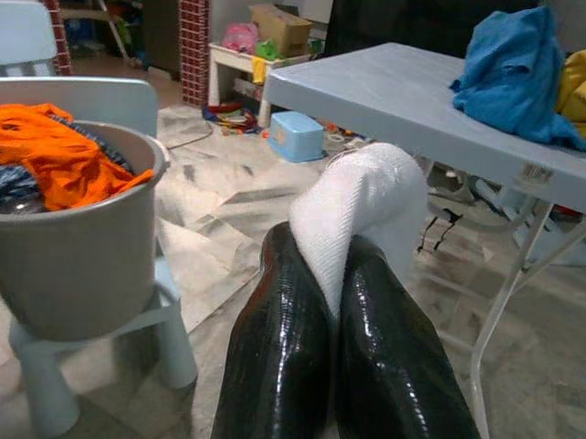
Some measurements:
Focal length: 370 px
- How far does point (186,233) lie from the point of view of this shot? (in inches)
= 53.2
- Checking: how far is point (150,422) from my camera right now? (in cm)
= 83.5
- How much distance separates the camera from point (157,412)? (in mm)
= 854
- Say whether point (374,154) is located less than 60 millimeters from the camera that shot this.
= No
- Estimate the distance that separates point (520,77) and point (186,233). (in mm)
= 1127
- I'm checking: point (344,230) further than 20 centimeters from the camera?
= No
